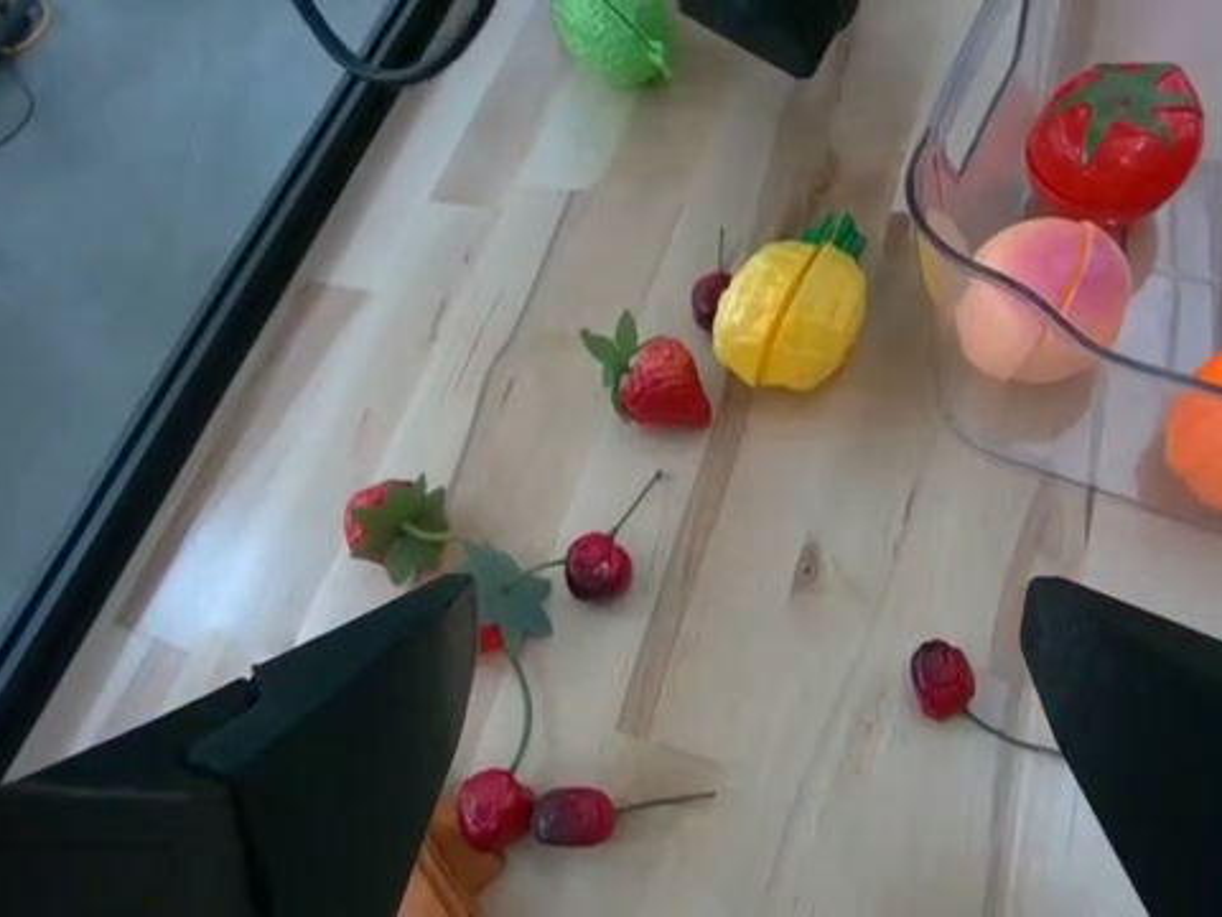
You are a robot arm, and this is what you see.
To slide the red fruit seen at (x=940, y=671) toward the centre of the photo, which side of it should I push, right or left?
right
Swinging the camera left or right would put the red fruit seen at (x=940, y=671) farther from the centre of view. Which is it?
left
